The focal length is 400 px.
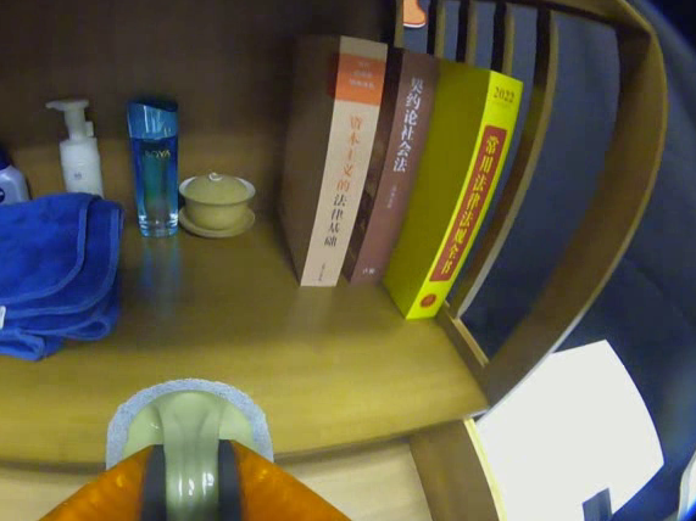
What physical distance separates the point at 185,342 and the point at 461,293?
264 mm

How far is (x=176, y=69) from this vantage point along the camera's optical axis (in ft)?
1.216

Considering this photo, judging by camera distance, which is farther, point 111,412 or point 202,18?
point 202,18

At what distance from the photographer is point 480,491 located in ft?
0.954

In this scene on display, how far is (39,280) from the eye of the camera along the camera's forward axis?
24.3cm

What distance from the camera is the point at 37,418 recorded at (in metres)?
0.198

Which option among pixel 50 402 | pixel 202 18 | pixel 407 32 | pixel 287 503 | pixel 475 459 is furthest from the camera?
pixel 407 32

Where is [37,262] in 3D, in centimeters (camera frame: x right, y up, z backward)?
(-24.4, 0.3, -24.8)

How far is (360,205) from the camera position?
0.398m

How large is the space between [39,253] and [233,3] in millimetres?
372

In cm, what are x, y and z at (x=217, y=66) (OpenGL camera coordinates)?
(-12.2, 25.6, -38.8)

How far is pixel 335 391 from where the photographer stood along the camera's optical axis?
12.04 inches

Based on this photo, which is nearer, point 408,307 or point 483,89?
point 483,89

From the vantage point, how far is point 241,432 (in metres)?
0.140

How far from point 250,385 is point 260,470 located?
19.1 cm

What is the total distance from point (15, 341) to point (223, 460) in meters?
0.260

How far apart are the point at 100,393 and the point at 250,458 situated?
196mm

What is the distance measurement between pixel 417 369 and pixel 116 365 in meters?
0.261

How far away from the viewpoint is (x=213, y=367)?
292mm

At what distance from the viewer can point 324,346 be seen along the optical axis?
1.133 ft

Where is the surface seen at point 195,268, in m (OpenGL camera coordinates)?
(-0.158, -0.009, -0.395)

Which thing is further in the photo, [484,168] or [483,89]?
[484,168]

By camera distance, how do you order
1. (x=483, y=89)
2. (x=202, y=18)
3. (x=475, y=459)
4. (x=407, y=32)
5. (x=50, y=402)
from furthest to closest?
(x=407, y=32)
(x=202, y=18)
(x=475, y=459)
(x=483, y=89)
(x=50, y=402)
